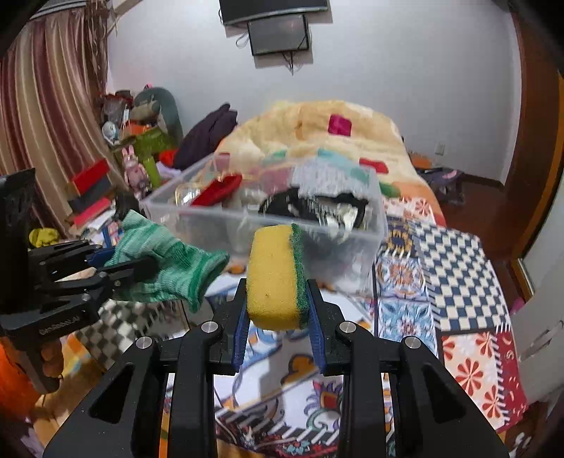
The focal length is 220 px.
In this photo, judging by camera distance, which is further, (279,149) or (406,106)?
(406,106)

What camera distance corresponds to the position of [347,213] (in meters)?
0.254

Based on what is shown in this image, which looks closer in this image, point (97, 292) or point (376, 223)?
point (97, 292)

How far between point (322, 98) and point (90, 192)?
1.613 meters

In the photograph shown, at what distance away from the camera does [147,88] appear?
1.382 metres

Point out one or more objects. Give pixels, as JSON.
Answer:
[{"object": "clear bin", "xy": [267, 218]}]

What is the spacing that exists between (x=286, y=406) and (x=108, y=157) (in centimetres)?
205.2

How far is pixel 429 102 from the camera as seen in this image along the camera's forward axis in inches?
42.90

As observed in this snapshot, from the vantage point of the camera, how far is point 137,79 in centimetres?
134.3

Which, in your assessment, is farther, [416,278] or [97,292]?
[416,278]

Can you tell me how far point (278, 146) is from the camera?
0.730 metres

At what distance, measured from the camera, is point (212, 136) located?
0.859 metres

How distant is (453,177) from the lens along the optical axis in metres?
1.017

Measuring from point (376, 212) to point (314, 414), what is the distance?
0.613 feet

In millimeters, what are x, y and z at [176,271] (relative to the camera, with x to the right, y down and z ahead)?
(-76, 28, 154)

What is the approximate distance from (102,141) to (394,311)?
7.045ft

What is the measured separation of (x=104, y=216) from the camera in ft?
2.439

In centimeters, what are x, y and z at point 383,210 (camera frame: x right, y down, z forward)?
(10.1, -2.2, 18.6)
